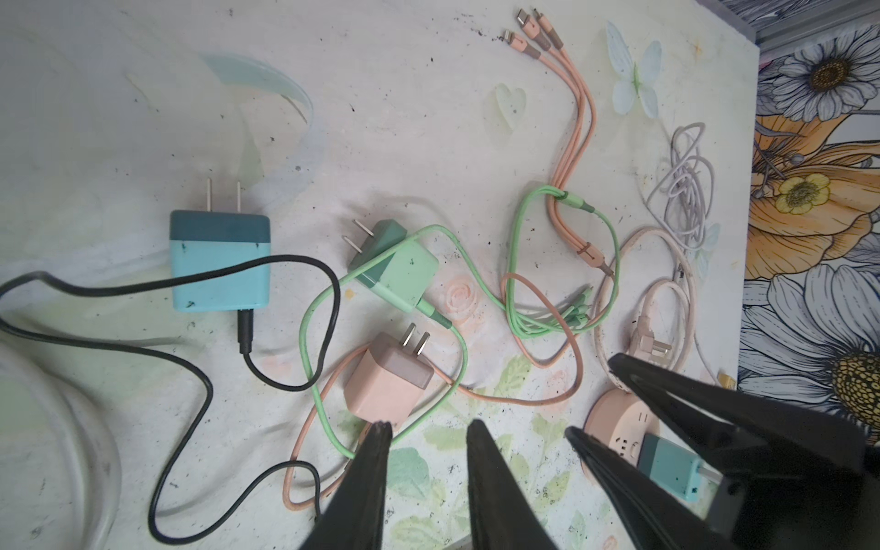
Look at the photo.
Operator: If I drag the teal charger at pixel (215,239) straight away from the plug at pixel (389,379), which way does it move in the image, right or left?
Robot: left
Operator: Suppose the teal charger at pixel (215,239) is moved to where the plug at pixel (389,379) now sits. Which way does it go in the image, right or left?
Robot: right
